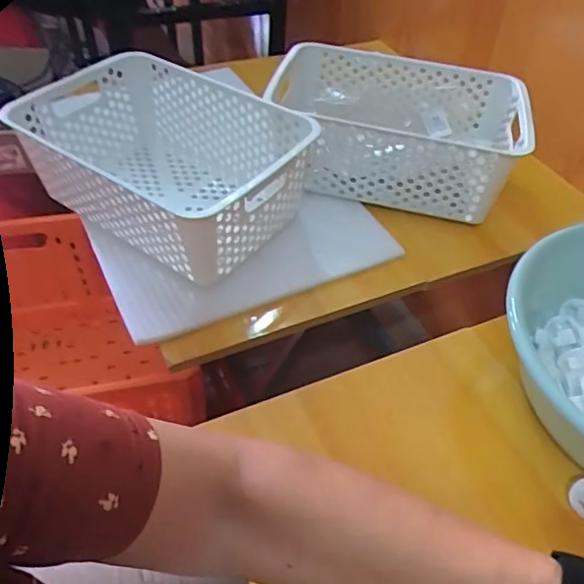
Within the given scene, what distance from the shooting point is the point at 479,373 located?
1.747 feet

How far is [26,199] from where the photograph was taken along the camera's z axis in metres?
1.011

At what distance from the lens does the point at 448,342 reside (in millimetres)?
552

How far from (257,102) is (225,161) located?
0.102m

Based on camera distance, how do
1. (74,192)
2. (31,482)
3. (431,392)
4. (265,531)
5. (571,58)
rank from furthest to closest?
1. (571,58)
2. (74,192)
3. (431,392)
4. (265,531)
5. (31,482)

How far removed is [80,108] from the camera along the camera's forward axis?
648 mm

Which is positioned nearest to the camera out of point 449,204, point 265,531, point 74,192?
point 265,531

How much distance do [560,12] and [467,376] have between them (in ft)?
2.240

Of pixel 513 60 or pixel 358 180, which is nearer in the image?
pixel 358 180

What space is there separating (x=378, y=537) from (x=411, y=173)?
469 millimetres

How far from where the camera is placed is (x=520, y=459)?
0.489 m

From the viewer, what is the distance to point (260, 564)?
27.9 centimetres

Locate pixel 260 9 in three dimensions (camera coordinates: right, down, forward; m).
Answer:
(-0.058, -0.520, 1.024)

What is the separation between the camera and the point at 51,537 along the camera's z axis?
0.754 ft

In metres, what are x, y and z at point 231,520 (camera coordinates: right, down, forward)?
(-0.030, 0.114, 0.274)

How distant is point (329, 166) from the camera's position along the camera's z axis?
0.661 metres

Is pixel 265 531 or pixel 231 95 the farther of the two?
pixel 231 95

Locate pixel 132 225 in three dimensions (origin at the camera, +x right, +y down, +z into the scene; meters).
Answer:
(-0.163, -0.068, 0.566)

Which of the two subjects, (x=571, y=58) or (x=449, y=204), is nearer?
(x=449, y=204)

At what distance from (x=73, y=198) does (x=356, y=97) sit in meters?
0.390

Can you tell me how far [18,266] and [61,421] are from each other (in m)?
0.852

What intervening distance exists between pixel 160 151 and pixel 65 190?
15.9 cm

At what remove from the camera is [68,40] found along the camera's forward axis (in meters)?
1.503
